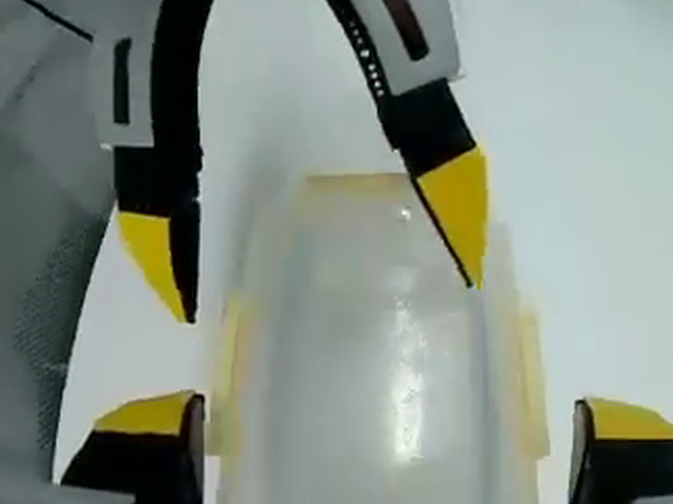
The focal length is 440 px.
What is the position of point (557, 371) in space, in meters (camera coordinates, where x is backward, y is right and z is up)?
(-0.206, 0.114, -0.067)

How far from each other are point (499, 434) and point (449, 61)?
17.6 cm

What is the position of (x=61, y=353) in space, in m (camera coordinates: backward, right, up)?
(-0.266, -0.197, -0.079)

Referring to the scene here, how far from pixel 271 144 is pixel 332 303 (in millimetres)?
130

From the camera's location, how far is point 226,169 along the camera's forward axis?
11.87 inches

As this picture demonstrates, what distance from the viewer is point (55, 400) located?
0.247 m

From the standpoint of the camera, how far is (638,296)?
0.217m

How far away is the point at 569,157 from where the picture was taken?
272 millimetres

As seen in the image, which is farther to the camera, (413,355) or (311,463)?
(413,355)

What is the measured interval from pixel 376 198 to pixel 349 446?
0.150 m

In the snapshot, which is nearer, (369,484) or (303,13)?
(369,484)

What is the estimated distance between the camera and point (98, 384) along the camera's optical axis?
0.231 meters

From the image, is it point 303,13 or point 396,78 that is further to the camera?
point 303,13

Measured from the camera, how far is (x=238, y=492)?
197 millimetres

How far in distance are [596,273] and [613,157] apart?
101mm

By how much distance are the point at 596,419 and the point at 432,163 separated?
0.085m

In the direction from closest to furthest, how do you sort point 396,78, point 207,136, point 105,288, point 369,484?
point 396,78
point 369,484
point 105,288
point 207,136

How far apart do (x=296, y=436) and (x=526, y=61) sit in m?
0.336

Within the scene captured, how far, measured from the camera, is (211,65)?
1.213ft

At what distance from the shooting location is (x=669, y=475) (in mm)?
60

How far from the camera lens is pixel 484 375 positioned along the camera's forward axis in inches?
8.35

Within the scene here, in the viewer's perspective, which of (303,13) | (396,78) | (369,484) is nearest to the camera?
(396,78)

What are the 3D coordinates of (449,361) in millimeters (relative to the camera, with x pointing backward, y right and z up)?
(-219, 57, -58)
